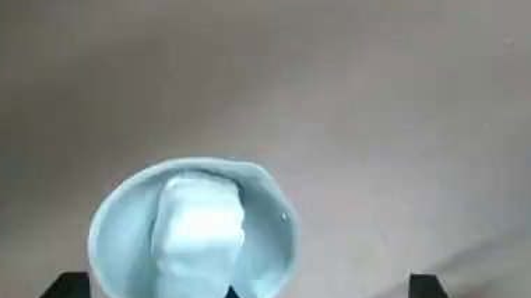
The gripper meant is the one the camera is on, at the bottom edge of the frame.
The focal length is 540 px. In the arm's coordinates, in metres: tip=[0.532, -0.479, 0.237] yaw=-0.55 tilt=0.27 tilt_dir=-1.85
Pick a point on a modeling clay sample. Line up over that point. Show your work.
Modeling clay sample: at (197, 242)
Where the gripper would land: (251, 176)
Gap right in the picture ≈ -0.020 m
Gap up in the picture ≈ -0.013 m
Picture right, in the arm's axes = (cos(yaw), sin(yaw)) = (cos(-0.55), sin(-0.55)) = (0.853, -0.523)
Picture up, in the arm's axes = (-sin(yaw), cos(yaw)) = (0.523, 0.853)
Move = gap right × picture right + gap up × picture up = -0.020 × (0.853, -0.523) + (-0.013) × (0.523, 0.853) = (-0.024, -0.001) m
Target = tip + move = (0.532, -0.479) + (-0.024, -0.001) = (0.508, -0.480) m
Length of the move = √((-0.024)² + (-0.001)²) = 0.024 m
Lined up to begin with (within 0.02 m)? 0.024 ≥ 0.02, so no
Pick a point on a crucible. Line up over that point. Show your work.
Crucible: at (119, 248)
Where the gripper would land: (251, 176)
Gap right in the picture ≈ -0.050 m
Gap up in the picture ≈ -0.019 m
Picture right, in the arm's axes = (cos(yaw), sin(yaw)) = (cos(-0.55), sin(-0.55)) = (0.853, -0.523)
Picture up, in the arm's axes = (-sin(yaw), cos(yaw)) = (0.523, 0.853)
Move = gap right × picture right + gap up × picture up = -0.050 × (0.853, -0.523) + (-0.019) × (0.523, 0.853) = (-0.053, 0.010) m
Target = tip + move = (0.532, -0.479) + (-0.053, 0.010) = (0.479, -0.469) m
Length of the move = √((-0.053)² + 0.010²) = 0.054 m
Lined up to begin with (within 0.02 m)? 0.054 ≥ 0.02, so no
